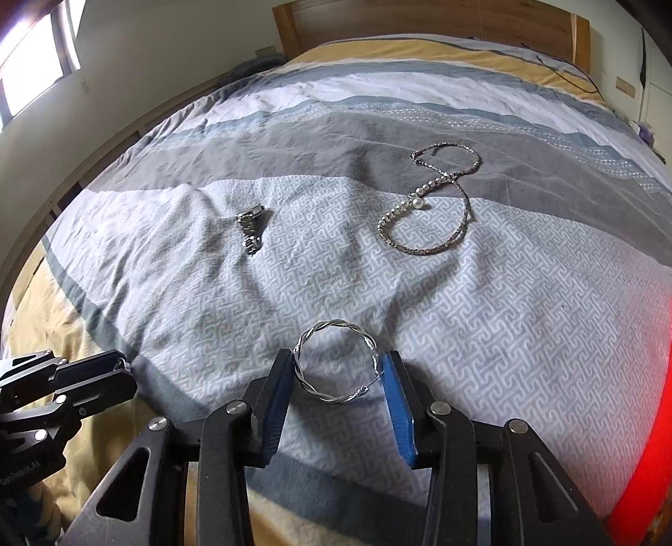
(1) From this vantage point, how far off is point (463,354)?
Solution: 106 mm
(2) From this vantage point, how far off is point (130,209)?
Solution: 293 mm
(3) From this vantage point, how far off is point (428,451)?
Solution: 58 mm
